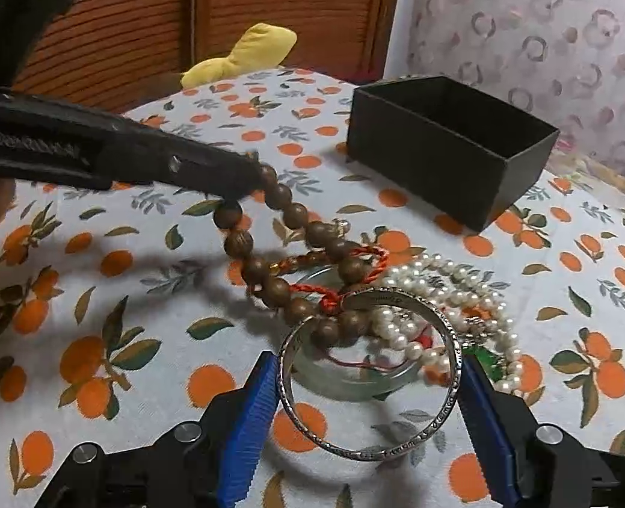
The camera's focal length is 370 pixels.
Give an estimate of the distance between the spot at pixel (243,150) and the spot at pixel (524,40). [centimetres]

about 201.0 centimetres

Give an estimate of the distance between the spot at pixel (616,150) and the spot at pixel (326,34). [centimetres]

about 160.9 centimetres

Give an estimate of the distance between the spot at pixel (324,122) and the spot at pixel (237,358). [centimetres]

about 25.5 centimetres

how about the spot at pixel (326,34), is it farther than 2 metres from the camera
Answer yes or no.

no

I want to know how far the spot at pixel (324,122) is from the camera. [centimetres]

about 34.1 centimetres

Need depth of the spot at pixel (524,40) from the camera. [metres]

about 1.520 metres

